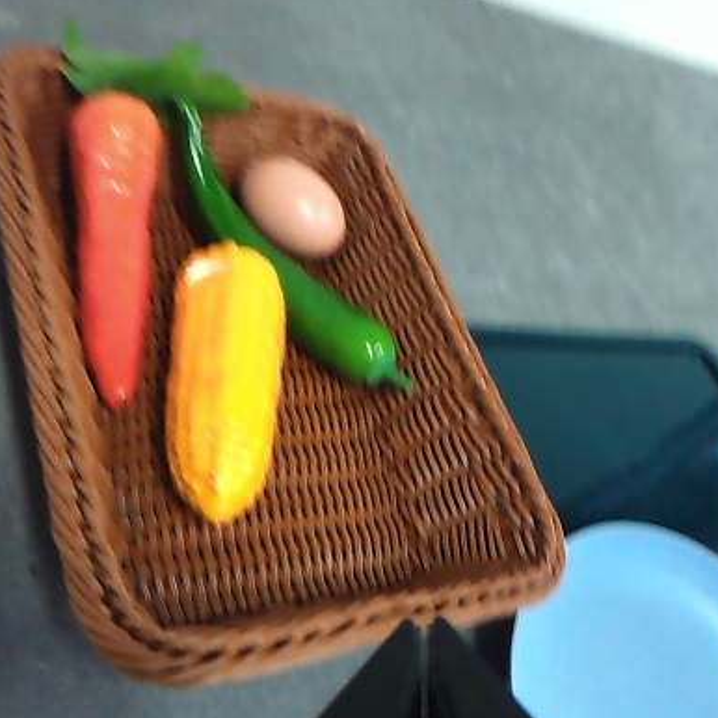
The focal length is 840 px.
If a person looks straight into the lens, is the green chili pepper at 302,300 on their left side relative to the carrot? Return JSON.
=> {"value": "yes"}
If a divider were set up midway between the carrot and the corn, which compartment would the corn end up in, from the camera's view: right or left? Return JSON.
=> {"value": "right"}
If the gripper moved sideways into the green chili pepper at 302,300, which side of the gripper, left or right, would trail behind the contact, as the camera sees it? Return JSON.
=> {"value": "right"}
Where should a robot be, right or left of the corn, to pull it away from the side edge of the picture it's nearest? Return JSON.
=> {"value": "right"}
